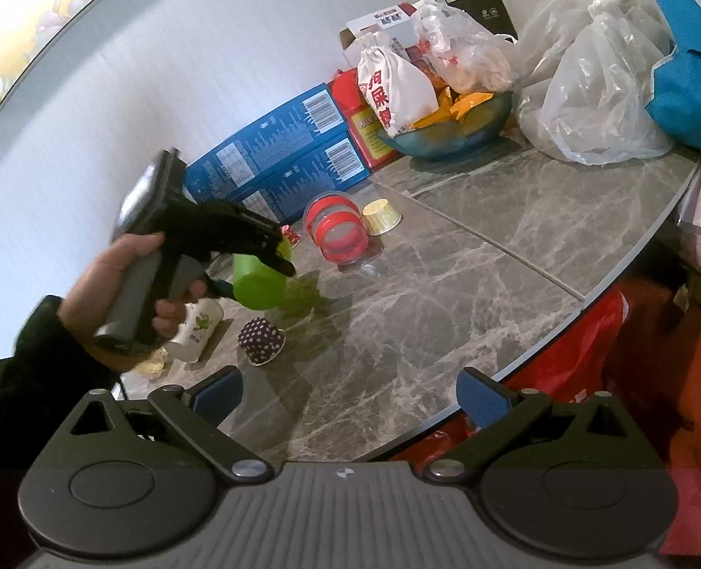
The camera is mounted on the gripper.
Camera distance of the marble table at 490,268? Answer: About 26.3 centimeters
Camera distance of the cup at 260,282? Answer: About 33.2 centimeters
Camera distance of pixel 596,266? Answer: About 20.2 centimeters
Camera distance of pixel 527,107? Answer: About 35.7 centimeters
